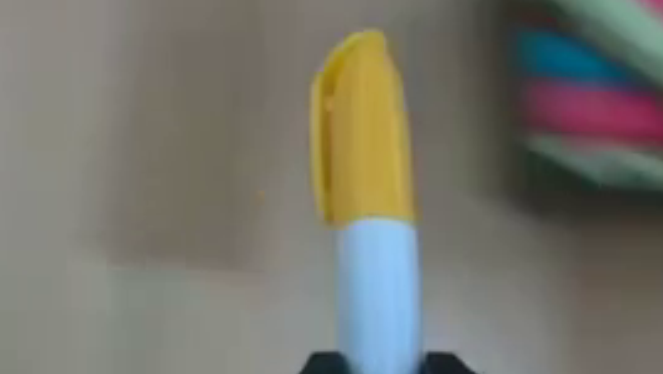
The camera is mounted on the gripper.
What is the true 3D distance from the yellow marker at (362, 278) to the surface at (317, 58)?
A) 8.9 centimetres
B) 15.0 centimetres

B

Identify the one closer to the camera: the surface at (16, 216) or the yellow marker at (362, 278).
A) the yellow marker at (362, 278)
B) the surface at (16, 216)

A

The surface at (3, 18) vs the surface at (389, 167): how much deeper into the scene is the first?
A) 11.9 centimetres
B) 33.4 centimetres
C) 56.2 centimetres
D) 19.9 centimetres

A

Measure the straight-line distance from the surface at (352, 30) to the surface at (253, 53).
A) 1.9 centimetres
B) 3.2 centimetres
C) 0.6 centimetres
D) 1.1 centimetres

B

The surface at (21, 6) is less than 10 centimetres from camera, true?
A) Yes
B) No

B

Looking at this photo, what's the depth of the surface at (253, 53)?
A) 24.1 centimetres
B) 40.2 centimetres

A

